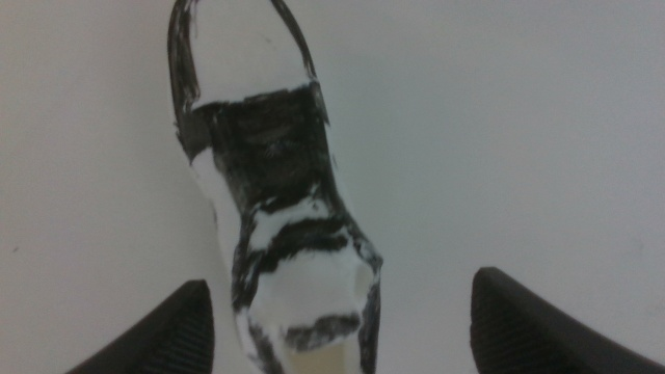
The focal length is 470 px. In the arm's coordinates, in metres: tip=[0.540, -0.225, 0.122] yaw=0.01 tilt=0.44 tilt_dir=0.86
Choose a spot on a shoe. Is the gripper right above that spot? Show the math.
Shoe: at (303, 260)
Where the gripper would land: (338, 291)
Gap right in the picture: about -0.009 m
Gap up in the picture: about 0.009 m
Picture right, in the arm's axes = (cos(yaw), sin(yaw)) = (cos(0.01), sin(0.01)) = (1.000, 0.010)
Picture up, in the arm's axes = (-sin(yaw), cos(yaw)) = (-0.010, 1.000)
Move = gap right * picture right + gap up * picture up = -0.009 * (1.000, 0.010) + 0.009 * (-0.010, 1.000) = (-0.009, 0.009) m
Goal = tip + move = (0.540, -0.225) + (-0.009, 0.009) = (0.531, -0.216) m
Distance to move = sqrt((-0.009)^2 + 0.009^2) = 0.013 m
Lined up (within 0.02 m)? 0.013 < 0.02, so yes
